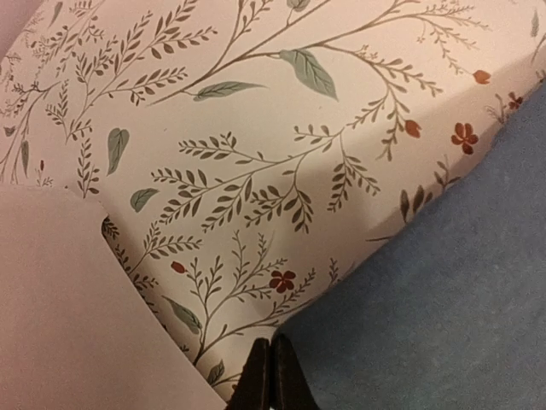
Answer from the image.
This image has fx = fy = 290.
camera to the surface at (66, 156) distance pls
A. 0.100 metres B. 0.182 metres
B. 0.182 metres
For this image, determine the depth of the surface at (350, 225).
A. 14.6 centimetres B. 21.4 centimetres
A. 14.6 centimetres
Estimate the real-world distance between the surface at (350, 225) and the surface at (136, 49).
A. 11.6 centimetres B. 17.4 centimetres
B. 17.4 centimetres
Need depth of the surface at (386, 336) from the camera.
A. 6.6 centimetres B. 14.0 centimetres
B. 14.0 centimetres
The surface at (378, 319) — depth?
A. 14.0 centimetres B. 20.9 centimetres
A. 14.0 centimetres
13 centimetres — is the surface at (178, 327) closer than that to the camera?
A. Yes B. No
B. No
